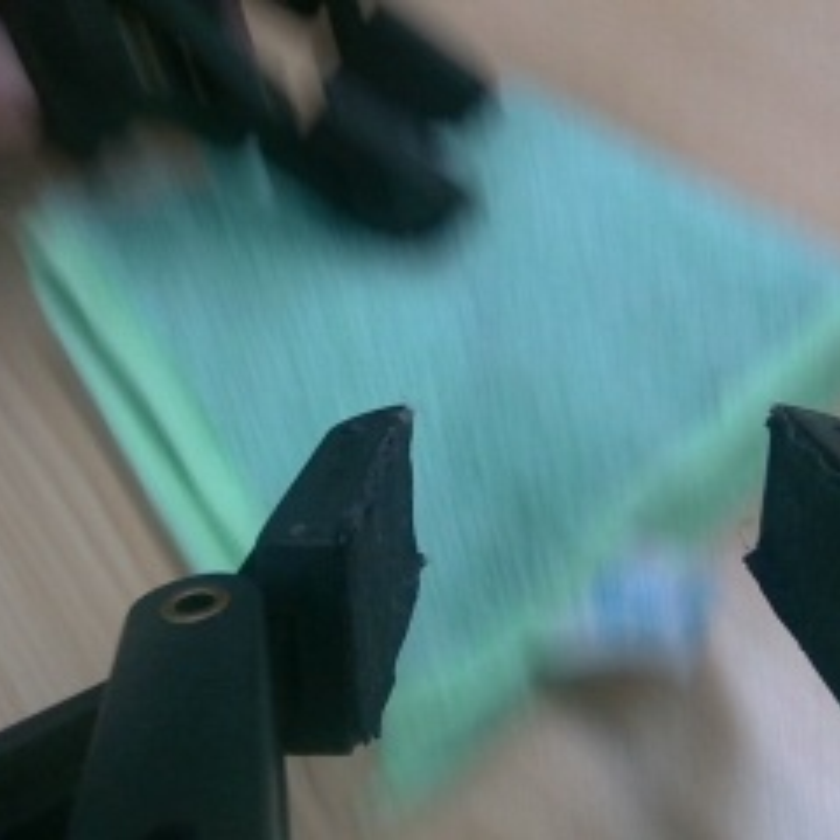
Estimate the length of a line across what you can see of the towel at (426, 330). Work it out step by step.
Physical size ≈ 12.9 cm
Opposite edges: (178, 549), (638, 145)
Size in the image = √((638 - 178)² + (549 - 145)²) = 612 px
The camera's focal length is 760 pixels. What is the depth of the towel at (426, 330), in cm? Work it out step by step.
Distance from the camera = focal length · physical size / size in the image = 760 · 12.9 / 612 = 16.0 cm
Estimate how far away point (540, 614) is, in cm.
12.2
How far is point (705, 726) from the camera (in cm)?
12.1
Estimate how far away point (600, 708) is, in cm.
12.3
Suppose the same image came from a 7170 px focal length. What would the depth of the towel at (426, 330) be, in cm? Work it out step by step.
Distance from the camera = focal length · physical size / size in the image = 7170 · 12.9 / 612 = 151.1 cm
